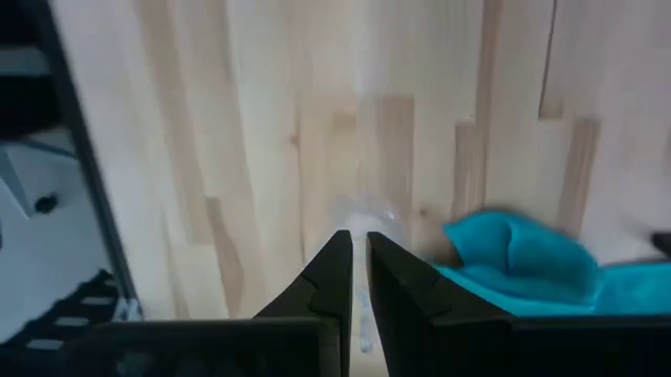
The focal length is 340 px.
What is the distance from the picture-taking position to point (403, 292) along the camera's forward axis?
74mm

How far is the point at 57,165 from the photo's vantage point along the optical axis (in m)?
1.226

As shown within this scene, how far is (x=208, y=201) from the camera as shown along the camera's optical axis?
0.994 ft

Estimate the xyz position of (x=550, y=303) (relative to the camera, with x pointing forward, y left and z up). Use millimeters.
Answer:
(240, -155, -82)

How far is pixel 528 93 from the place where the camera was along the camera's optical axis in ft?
0.790

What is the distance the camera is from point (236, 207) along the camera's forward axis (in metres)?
0.302

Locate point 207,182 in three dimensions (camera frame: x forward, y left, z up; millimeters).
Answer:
(296, 110, 5)

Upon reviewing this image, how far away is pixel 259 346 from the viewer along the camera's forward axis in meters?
0.035

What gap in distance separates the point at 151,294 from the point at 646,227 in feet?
1.459

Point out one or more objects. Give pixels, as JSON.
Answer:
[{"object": "clear cup", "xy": [369, 222]}]

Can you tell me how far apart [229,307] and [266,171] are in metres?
0.153

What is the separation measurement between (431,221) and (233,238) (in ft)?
0.578

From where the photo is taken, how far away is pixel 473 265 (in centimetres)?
28.2

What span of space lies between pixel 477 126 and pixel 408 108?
53mm

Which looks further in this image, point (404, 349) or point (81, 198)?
point (81, 198)

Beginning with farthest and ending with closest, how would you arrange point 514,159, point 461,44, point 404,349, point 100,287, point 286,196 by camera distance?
1. point 100,287
2. point 286,196
3. point 514,159
4. point 461,44
5. point 404,349

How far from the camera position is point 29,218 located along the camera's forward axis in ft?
4.350

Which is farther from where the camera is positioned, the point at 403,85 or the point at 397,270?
the point at 403,85
